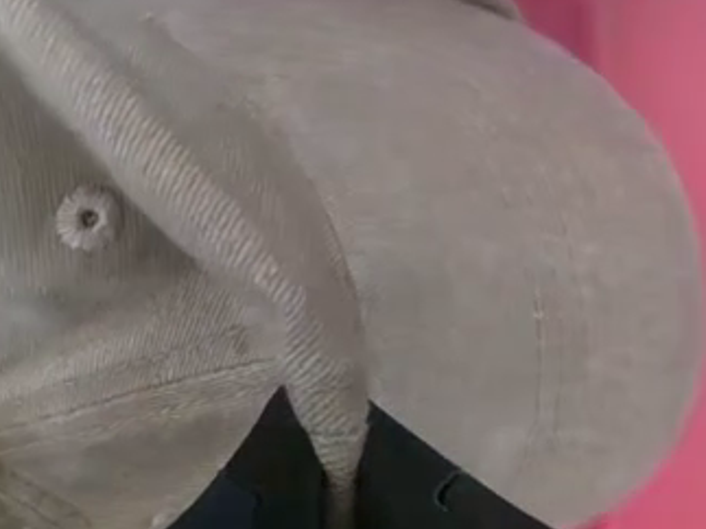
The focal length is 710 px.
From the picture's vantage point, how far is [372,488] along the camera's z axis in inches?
2.92

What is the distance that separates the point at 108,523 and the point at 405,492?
6.8 centimetres

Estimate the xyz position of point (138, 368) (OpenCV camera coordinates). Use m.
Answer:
(-0.033, 0.016, 0.105)

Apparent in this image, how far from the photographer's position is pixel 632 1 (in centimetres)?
21.3

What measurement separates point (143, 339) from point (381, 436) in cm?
4.1

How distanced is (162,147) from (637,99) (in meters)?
0.168

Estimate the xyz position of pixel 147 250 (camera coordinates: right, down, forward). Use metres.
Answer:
(-0.031, -0.002, 0.103)

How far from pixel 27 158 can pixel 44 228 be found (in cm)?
1.1

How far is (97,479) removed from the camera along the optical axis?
0.365 feet

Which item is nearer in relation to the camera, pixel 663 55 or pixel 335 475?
pixel 335 475

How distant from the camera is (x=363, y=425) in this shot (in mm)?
87

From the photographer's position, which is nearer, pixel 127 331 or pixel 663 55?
pixel 127 331

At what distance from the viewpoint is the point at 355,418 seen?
0.088m

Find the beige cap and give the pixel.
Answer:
(210, 228)

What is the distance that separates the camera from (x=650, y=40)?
0.215 m

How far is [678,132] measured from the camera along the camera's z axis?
21.9 cm

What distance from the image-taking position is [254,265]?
3.51 inches
